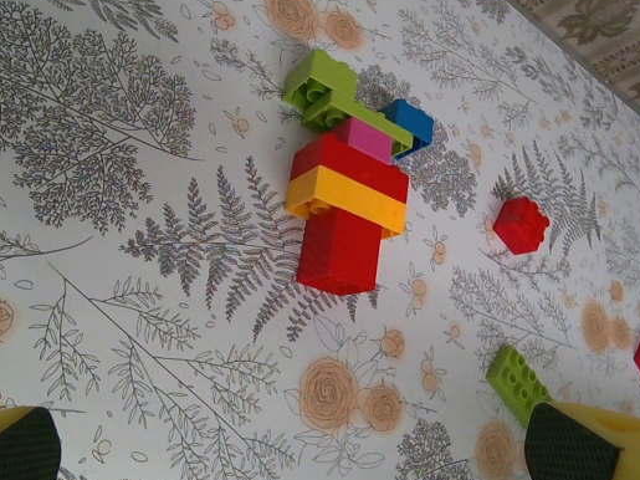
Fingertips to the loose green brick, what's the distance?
I estimate 30.5 cm.

